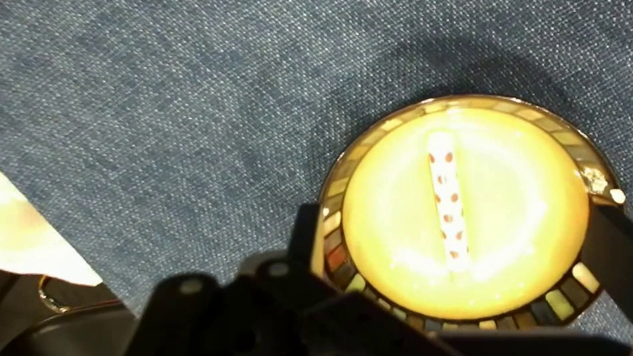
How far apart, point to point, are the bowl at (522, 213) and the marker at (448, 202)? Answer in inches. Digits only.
2.2

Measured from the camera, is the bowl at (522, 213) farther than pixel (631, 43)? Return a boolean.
true

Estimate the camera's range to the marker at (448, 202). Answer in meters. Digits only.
0.347

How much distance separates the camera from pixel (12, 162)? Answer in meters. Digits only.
0.412

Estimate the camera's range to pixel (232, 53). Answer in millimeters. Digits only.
342

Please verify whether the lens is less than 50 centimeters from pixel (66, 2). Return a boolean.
true

